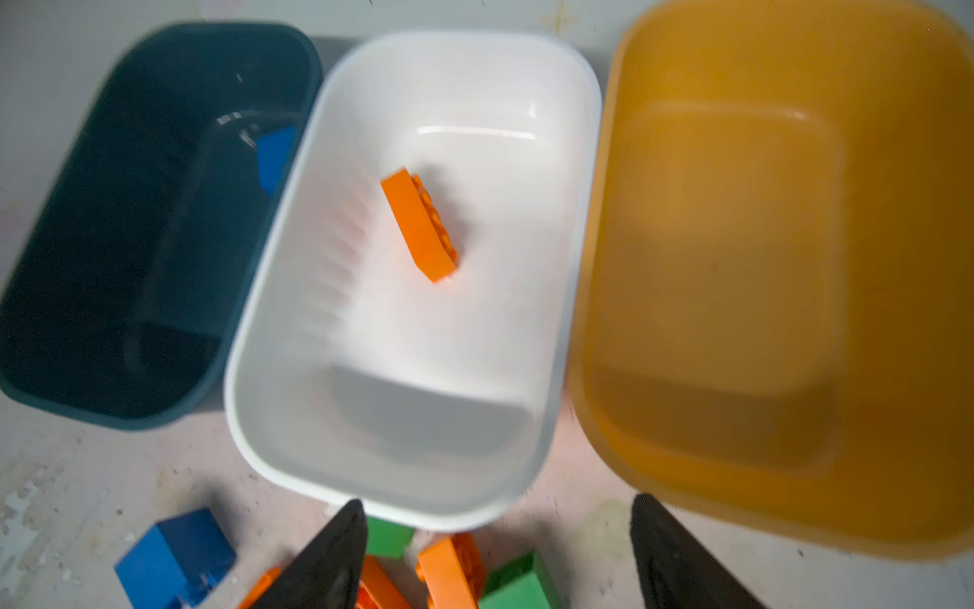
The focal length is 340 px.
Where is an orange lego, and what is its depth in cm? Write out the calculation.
Pixel: (451, 569)
Opposite edges: (427, 585), (483, 565)
Size in pixels = √((483 − 427)² + (585 − 565)²) = 59 px
True size ≈ 3.1 cm
Distance = focal length × true size / size in pixels = 340 × 3.1 / 59 = 17.9 cm
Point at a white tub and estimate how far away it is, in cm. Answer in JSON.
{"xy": [393, 387], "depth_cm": 22.2}
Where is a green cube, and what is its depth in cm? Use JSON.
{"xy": [519, 586], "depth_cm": 16.4}
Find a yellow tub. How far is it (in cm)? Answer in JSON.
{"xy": [772, 362], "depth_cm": 19.5}
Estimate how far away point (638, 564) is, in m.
0.088
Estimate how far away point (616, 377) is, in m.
0.204
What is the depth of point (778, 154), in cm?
22.1
